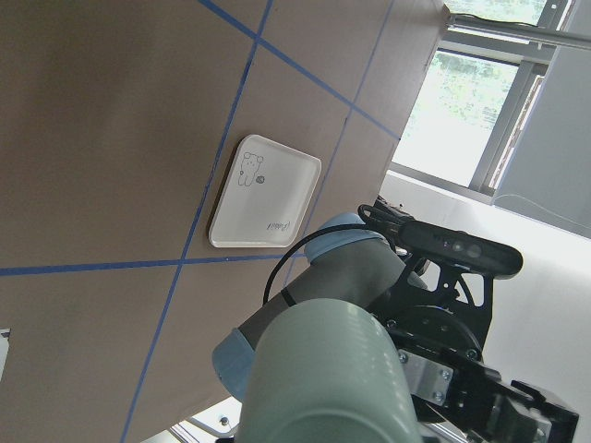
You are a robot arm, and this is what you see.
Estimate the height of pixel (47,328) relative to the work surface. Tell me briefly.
Its height is 0.000 meters.
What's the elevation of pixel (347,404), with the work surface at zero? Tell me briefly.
Its height is 0.464 meters.
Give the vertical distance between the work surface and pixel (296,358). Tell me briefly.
It's 0.438 meters up.
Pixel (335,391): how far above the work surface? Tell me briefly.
It's 0.459 meters up.
